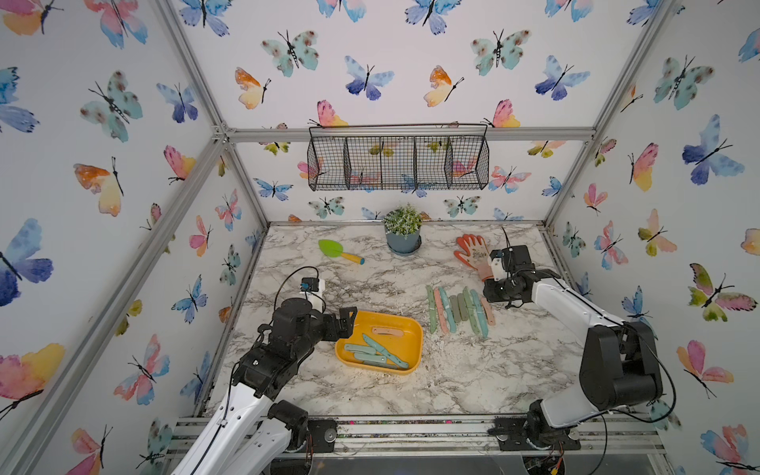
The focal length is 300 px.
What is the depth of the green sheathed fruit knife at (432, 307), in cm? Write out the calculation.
Physical size ≈ 15.3 cm
Opposite edges: (430, 285), (435, 329)
Size in the image = √((435 − 430)² + (329 − 285)²) = 44 px
Depth = focal length × physical size ÷ size in the image = 300 × 15.3 ÷ 44 = 104.3 cm
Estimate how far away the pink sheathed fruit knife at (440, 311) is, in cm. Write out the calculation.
Physical size ≈ 16.0 cm
Opposite edges: (435, 288), (446, 334)
Size in the image = √((446 − 435)² + (334 − 288)²) = 47 px
Depth = focal length × physical size ÷ size in the image = 300 × 16.0 ÷ 47 = 102.1 cm
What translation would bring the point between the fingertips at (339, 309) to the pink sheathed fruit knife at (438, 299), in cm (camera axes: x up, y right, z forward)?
-1.3, 28.8, 24.6
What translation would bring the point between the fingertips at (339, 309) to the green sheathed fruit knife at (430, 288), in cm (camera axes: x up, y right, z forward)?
2.0, 26.6, 28.1
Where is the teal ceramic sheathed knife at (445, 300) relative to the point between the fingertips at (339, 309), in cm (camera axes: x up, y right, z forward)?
-1.7, 31.1, 24.6
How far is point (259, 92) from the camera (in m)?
0.87
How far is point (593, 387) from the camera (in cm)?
47.1
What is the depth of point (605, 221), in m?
0.93
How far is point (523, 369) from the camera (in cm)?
86.3
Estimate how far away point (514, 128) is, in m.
0.96
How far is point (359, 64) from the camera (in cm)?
82.6
